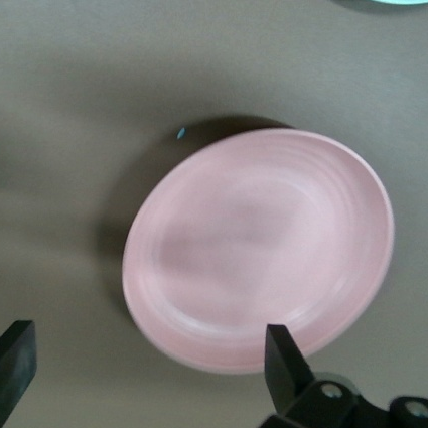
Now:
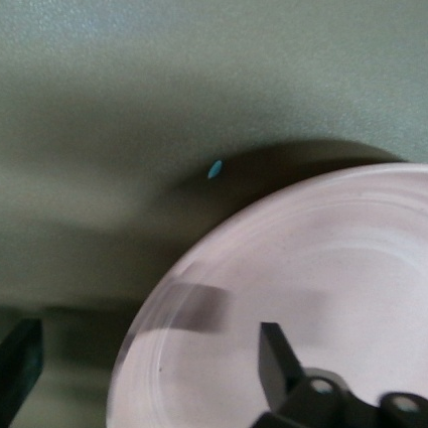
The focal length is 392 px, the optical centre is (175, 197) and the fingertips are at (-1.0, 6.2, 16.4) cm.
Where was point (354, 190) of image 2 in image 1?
[260, 145]
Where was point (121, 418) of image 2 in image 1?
[131, 284]
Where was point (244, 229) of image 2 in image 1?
[195, 167]
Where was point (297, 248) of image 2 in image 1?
[229, 179]
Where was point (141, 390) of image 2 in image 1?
[141, 264]
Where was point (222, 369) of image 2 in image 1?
[188, 255]
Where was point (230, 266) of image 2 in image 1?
[188, 191]
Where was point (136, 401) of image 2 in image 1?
[139, 273]
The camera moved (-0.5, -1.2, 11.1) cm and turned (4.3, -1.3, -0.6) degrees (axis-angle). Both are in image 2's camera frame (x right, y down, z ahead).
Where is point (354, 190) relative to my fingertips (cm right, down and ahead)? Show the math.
In image 1: (260, 145)
Lens distortion: small
With the camera's turn undone = (260, 145) rotated by (-4.3, 1.3, 0.6) degrees = (269, 175)
Disparity in x = 269 - 354 = -85 px
Pixels from centre = 269 - 175 = 94 px
Depth = (focal length * move right - pixels from centre * move ahead) / disparity = (392 * (-0.5) - 94 * 11.1) / (-85) = (-196 - 1043.4) / (-85) = -1239.4 / (-85) = 14.6 cm
Right of the camera = (x - centre x) * depth / focal length = (354 - 175) * 14.6 / 392 = 6.7 cm
Down from the camera = (y - centre y) * depth / focal length = (190 - 197) * 14.6 / 392 = -0.3 cm
Offset = (right, down, depth) - fingertips = (6.7, -0.3, 14.6) - (-1.0, 6.2, 16.4) = (7.7, -6.5, -1.8) cm
Would the fingertips close on that exact spot? no
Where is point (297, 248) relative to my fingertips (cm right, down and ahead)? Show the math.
In image 1: (229, 179)
Lens distortion: small
With the camera's turn undone = (229, 179) rotated by (-4.3, 1.3, 0.6) degrees = (238, 209)
Disparity in x = 238 - 297 = -59 px
Pixels from centre = 238 - 175 = 63 px
Depth = (focal length * move right - pixels from centre * move ahead) / disparity = (392 * (-0.5) - 63 * 11.1) / (-59) = (-196 - 699.3) / (-59) = -895.3 / (-59) = 15.2 cm
Right of the camera = (x - centre x) * depth / focal length = (297 - 175) * 15.2 / 392 = 4.7 cm
Down from the camera = (y - centre y) * depth / focal length = (248 - 197) * 15.2 / 392 = 2.0 cm
Offset = (right, down, depth) - fingertips = (4.7, 2.0, 15.2) - (-1.0, 6.2, 16.4) = (5.7, -4.2, -1.2) cm
Would the fingertips close on that exact spot? no
